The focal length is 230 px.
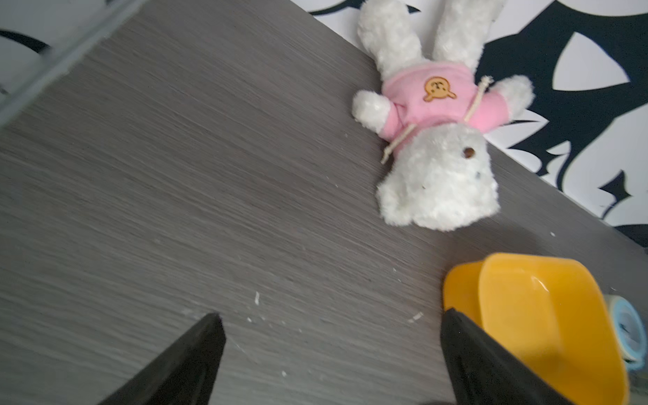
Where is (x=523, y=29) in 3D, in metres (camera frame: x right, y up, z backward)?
(0.291, 0.237, -0.327)

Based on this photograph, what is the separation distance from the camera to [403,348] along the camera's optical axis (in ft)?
0.882

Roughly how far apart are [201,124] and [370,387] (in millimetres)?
321

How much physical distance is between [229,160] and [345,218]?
0.492 ft

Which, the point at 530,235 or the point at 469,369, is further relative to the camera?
the point at 530,235

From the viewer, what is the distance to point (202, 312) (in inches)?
8.46

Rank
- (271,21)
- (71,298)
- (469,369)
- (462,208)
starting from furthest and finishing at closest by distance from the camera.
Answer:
1. (271,21)
2. (462,208)
3. (71,298)
4. (469,369)

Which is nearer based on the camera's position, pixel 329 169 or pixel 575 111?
pixel 329 169

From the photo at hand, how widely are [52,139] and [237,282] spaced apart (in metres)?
0.204

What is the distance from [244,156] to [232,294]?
139mm

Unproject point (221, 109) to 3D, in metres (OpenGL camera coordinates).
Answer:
(-0.122, 0.103, -0.277)

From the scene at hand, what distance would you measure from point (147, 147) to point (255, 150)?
0.105 metres

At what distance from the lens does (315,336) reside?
0.241m

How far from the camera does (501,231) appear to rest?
0.385 m

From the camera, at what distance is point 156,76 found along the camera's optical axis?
263 mm

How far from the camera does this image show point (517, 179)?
447mm

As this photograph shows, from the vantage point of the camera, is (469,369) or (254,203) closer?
(469,369)

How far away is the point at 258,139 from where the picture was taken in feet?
0.928

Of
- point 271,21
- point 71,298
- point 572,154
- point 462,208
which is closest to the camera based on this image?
point 71,298

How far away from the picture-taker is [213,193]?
24.7 centimetres

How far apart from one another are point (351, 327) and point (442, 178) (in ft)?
0.592

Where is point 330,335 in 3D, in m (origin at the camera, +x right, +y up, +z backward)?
(0.007, -0.129, -0.247)

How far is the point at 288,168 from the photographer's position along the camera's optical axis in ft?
0.933
